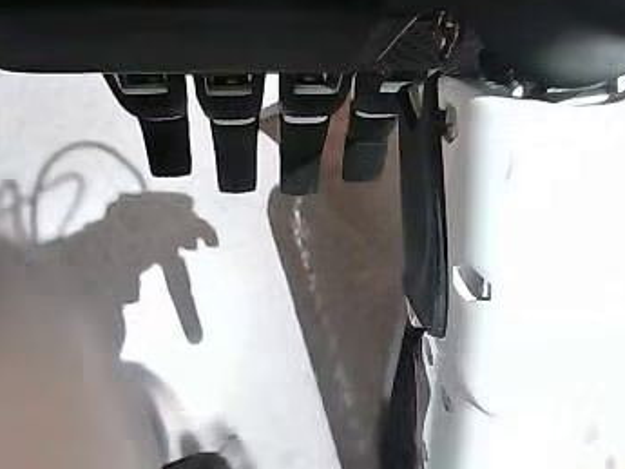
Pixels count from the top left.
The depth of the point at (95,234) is 54.9 centimetres.
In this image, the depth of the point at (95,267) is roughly 55.1 centimetres.
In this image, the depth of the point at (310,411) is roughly 63.1 centimetres.
